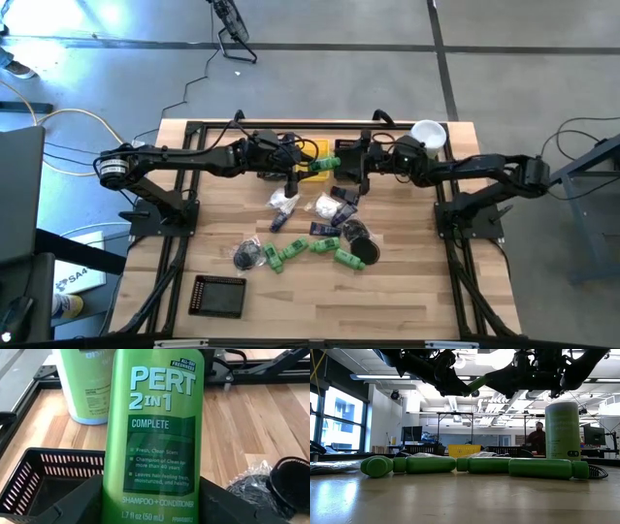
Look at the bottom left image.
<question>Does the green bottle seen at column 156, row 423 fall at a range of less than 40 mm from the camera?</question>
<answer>no</answer>
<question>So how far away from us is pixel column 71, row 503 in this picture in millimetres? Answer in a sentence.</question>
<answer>Pixel column 71, row 503 sits about 75 mm away.</answer>
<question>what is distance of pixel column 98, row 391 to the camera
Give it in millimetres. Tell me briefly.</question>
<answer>About 420 mm.</answer>
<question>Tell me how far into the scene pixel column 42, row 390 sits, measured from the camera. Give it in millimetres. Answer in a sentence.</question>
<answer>I'd estimate 557 mm.</answer>
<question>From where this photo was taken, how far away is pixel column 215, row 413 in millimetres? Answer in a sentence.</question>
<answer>I'd say 488 mm.</answer>
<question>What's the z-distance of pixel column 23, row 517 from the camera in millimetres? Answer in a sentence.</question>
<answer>The depth is 264 mm.</answer>
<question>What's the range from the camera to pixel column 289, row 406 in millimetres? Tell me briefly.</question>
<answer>Close to 501 mm.</answer>
